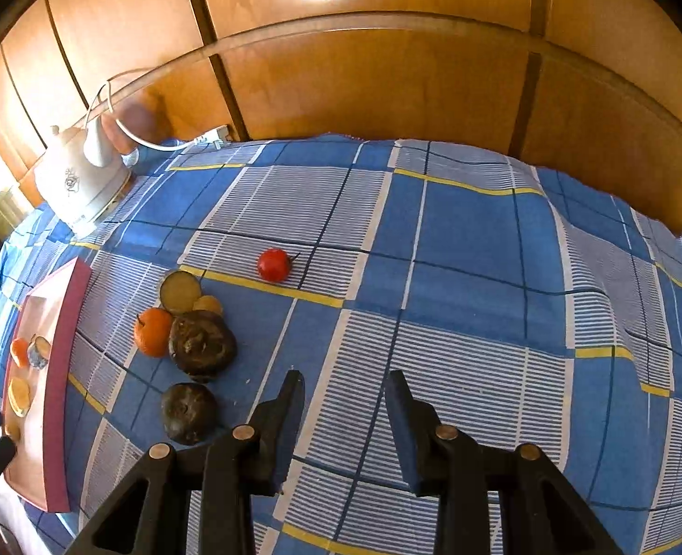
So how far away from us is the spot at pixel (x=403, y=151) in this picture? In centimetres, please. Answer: 29.2 centimetres
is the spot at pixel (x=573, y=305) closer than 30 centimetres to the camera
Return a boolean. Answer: True
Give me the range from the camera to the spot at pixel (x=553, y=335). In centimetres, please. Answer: 16.5 centimetres
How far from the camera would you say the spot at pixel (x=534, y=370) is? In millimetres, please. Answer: 155 millimetres
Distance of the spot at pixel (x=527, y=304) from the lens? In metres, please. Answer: 0.182 metres
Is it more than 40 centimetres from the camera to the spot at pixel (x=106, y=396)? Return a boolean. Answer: False
